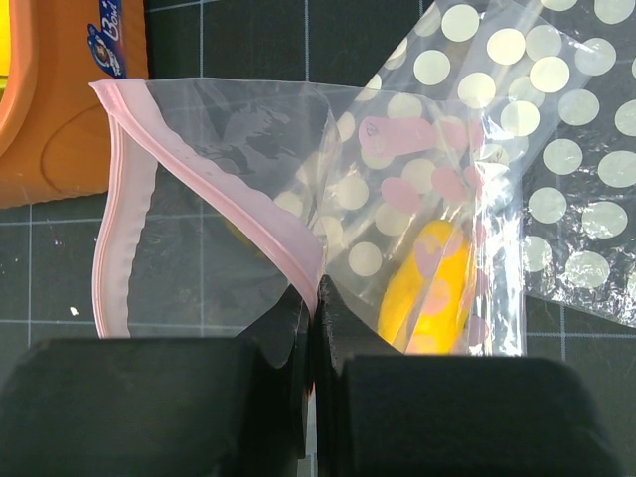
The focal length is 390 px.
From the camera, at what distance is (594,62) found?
305 mm

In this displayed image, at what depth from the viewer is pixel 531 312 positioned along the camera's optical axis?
31.3 centimetres

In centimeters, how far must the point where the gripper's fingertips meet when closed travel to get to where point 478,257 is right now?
20.0

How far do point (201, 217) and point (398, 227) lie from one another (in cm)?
19.0

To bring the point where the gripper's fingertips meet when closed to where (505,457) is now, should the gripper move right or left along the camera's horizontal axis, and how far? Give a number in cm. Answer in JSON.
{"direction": "right", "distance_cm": 1.7}

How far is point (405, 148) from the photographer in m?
0.327

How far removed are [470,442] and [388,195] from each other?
30.7 cm

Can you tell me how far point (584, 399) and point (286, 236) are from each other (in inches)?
3.80

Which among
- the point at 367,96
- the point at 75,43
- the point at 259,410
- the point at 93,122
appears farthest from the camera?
the point at 367,96

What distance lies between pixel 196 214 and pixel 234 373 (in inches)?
14.41

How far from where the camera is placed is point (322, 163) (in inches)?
13.53

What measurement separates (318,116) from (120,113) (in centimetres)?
26.0

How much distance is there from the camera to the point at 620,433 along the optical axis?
0.977 feet

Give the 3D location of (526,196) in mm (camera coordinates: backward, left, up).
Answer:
(-315, -168, 34)

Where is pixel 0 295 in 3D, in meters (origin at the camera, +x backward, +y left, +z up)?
(-0.427, 0.354, -0.064)

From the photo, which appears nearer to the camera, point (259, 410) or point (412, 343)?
point (259, 410)

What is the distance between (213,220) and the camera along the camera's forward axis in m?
0.378

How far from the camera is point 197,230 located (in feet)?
1.242

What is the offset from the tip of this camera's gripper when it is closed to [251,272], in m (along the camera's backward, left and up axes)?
(-0.222, 0.062, -0.015)

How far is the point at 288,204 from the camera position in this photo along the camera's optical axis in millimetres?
338

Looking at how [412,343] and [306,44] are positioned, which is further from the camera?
[306,44]

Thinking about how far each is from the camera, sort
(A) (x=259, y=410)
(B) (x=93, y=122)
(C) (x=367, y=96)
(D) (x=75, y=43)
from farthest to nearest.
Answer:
(C) (x=367, y=96) > (B) (x=93, y=122) > (D) (x=75, y=43) > (A) (x=259, y=410)

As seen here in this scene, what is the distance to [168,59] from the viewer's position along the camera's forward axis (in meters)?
0.392

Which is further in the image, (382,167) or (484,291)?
(382,167)

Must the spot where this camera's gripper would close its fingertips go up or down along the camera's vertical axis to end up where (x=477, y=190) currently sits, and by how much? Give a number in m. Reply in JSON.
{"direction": "up", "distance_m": 0.057}

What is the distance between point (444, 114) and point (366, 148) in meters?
0.070

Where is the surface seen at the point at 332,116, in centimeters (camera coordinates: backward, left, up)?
(-34.8, -1.2, 10.8)
